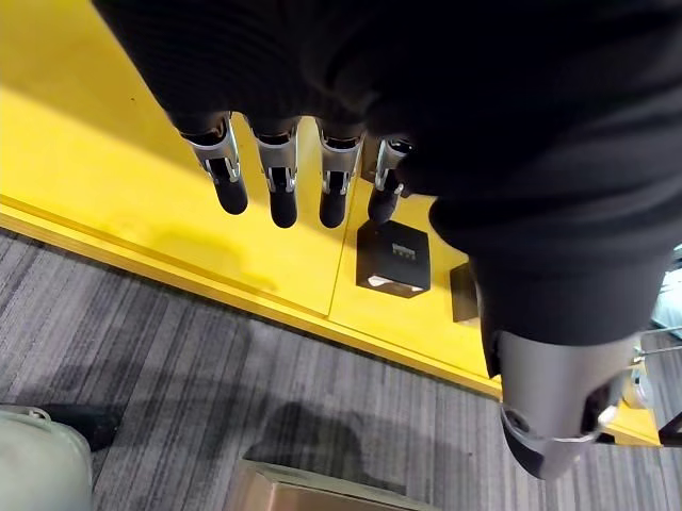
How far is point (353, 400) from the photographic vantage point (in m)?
0.633

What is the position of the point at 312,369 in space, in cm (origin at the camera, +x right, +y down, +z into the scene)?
(-5.7, 19.7, 61.4)

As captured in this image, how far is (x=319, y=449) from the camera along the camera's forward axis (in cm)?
57.1

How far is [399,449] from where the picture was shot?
0.647m

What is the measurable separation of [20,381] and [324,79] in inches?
22.89

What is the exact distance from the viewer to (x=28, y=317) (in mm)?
449

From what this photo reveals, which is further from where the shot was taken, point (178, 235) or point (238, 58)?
point (178, 235)

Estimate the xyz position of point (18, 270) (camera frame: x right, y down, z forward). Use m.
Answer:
(-0.457, 0.005, 0.460)

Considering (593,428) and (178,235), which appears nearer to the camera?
(593,428)

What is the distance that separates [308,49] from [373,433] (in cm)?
68.4

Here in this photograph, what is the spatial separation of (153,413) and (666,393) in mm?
1758

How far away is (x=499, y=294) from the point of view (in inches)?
2.52

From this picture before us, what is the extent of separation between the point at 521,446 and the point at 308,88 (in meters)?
0.110

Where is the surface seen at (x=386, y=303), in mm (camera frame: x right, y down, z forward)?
(65, 55, 478)

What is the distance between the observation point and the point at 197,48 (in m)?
0.061

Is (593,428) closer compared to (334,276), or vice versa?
(593,428)

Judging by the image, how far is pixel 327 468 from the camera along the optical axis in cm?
57.0

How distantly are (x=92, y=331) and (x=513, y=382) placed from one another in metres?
0.575

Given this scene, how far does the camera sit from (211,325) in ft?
1.824

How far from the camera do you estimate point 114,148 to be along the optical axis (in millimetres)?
371

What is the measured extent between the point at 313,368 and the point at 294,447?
133 millimetres
